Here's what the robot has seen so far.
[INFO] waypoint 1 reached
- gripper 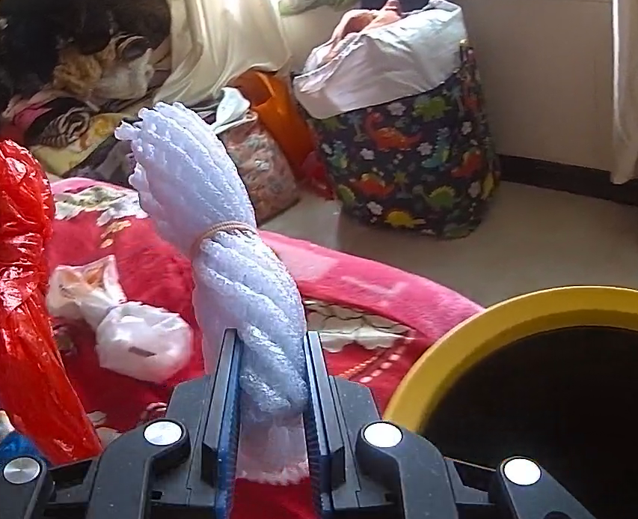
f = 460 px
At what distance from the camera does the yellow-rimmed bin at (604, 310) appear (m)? Approximately 0.27 m.
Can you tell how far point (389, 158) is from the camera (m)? Approximately 1.18 m.
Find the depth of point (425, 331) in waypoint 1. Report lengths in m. Approximately 0.34 m.
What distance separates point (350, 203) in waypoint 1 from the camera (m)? Approximately 1.40 m.
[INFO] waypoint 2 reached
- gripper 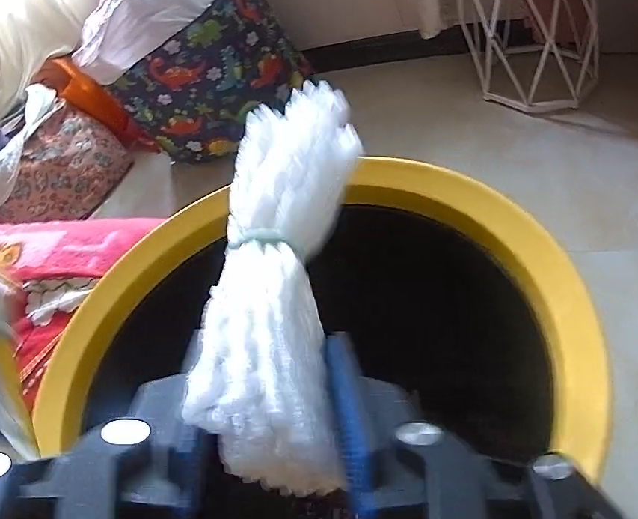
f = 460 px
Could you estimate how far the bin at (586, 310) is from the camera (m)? Approximately 0.16 m.
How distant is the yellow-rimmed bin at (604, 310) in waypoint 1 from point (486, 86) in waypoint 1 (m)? Approximately 1.23 m.
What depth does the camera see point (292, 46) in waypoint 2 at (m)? Approximately 1.26 m.
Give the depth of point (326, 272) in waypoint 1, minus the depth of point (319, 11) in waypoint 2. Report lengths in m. -0.85 m.
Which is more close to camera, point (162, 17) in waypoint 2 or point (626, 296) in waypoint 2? Point (626, 296) in waypoint 2.
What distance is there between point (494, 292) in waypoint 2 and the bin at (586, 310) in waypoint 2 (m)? Approximately 0.06 m.
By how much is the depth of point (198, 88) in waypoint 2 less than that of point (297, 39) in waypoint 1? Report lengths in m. 0.60 m.
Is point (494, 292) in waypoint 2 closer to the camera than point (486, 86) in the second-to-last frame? Yep.
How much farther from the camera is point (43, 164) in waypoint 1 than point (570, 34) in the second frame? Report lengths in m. 0.56 m.
